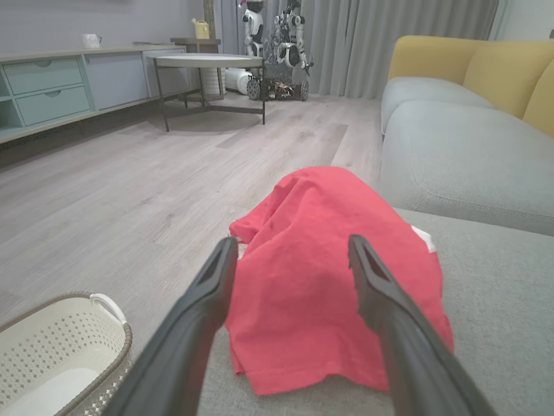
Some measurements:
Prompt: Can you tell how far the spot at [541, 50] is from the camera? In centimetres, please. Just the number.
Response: 126.9

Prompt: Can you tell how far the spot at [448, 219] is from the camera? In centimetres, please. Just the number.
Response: 42.1

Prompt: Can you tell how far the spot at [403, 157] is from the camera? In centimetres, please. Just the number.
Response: 78.0

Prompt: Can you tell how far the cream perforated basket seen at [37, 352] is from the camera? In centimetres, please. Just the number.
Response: 54.0

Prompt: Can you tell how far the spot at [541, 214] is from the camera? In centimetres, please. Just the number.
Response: 50.6

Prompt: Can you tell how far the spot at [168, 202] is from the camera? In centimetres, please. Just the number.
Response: 119.6

